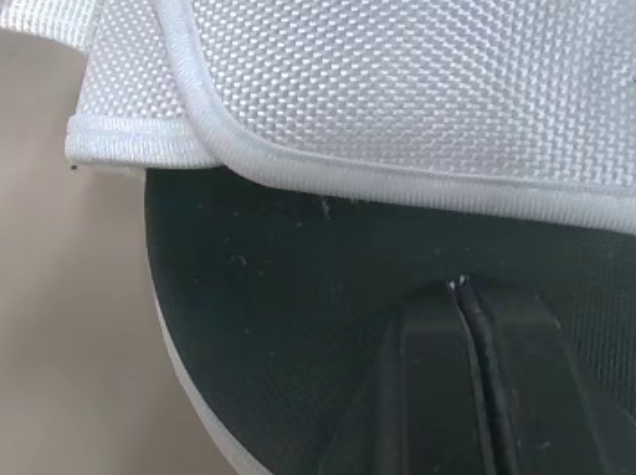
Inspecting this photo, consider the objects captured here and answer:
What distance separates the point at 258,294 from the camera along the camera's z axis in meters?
0.10

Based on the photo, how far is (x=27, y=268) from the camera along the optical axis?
0.518ft

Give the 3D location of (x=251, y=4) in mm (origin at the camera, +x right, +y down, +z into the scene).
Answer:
(-9, -34, 106)

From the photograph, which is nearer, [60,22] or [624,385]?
[624,385]

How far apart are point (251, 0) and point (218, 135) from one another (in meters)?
0.02

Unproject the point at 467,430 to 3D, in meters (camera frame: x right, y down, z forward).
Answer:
(0.013, 0.017, 0.060)

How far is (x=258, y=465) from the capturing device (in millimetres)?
95

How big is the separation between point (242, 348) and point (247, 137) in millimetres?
30

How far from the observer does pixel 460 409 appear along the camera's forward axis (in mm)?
62

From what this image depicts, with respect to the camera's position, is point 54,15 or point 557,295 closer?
point 557,295

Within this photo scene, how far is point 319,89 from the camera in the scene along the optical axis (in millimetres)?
101

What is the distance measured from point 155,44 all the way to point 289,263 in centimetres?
3.9

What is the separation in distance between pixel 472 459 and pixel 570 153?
4.7 centimetres

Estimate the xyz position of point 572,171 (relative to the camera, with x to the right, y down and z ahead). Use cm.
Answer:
(3.3, -0.9, 8.9)

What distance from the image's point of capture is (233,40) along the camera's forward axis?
4.24 inches

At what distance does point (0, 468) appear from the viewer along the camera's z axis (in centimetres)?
13.2

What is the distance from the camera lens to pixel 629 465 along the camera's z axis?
56 mm

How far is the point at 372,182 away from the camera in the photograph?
3.85 inches

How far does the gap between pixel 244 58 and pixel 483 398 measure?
2.54 inches

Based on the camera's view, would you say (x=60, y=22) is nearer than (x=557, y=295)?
No
